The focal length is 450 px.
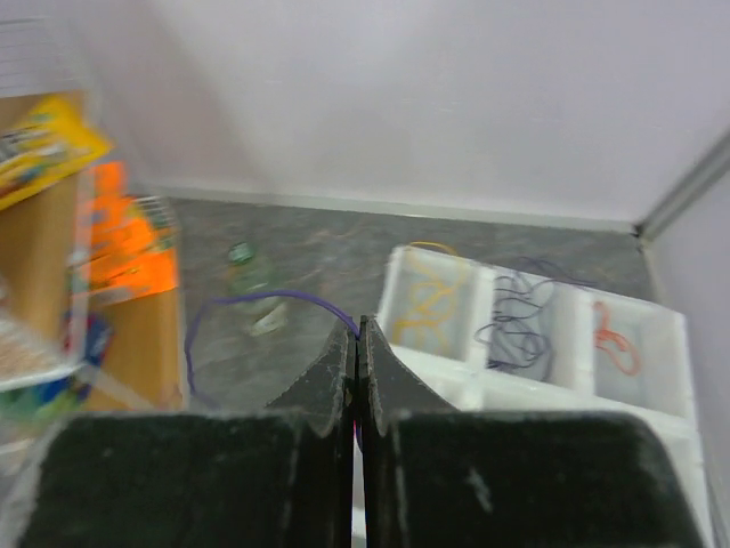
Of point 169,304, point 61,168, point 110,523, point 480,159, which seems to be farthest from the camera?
point 480,159

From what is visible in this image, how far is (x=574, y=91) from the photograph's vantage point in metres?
0.53

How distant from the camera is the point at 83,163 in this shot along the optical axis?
385 mm

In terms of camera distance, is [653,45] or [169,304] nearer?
[653,45]

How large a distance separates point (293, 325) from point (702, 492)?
0.48m

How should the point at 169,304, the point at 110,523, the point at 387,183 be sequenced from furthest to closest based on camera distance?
1. the point at 387,183
2. the point at 169,304
3. the point at 110,523

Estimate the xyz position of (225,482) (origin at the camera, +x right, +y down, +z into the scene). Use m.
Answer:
(-0.010, 0.015, 0.031)

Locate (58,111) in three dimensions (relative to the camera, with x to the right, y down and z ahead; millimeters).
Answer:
(-264, -141, 382)

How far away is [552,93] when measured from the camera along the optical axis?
0.53 m

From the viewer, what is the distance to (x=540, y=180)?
66.0cm

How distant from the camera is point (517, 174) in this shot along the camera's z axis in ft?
2.13

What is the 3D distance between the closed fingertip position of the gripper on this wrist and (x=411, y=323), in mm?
459

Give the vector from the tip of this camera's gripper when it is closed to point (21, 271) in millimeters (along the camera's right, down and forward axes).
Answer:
(-257, -21, 184)

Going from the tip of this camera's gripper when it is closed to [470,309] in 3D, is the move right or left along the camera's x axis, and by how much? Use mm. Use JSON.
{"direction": "right", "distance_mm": 135}

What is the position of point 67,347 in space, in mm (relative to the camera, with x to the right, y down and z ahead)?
(-213, 53, 318)

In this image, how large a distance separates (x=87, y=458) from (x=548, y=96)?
60.3 cm

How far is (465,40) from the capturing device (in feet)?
1.58

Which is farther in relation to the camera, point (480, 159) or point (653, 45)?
point (480, 159)

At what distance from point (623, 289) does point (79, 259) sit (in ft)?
2.21

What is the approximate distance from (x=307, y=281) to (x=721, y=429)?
0.57m

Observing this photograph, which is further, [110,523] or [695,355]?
[695,355]

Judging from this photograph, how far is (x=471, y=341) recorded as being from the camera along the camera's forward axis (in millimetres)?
512

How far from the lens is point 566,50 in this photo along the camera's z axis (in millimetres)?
484

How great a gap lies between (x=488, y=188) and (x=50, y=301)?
0.57 meters

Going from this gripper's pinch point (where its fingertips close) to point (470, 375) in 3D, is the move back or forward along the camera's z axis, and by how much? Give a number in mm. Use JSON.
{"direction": "forward", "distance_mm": 343}

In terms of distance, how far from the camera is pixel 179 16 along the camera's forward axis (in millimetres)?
480

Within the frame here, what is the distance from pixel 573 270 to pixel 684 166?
0.20m
